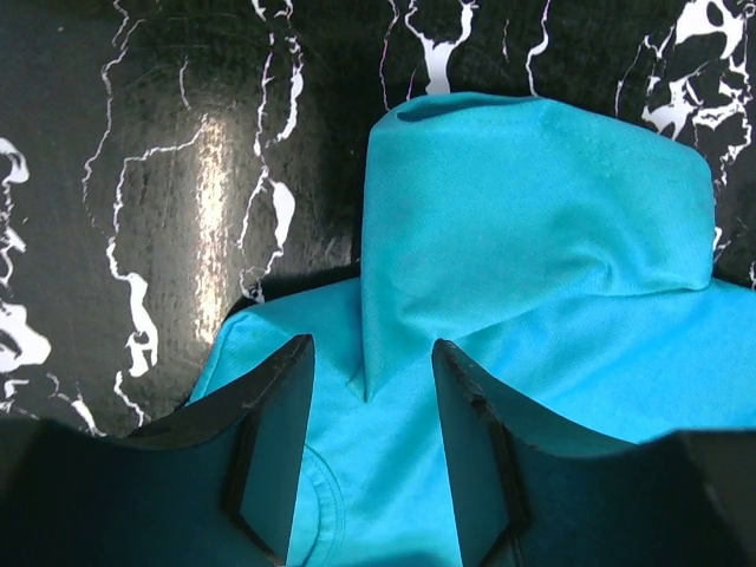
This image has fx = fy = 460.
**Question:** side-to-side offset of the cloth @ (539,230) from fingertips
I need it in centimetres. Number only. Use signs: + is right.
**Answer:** 6.7

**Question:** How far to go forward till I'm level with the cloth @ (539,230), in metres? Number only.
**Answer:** 0.059

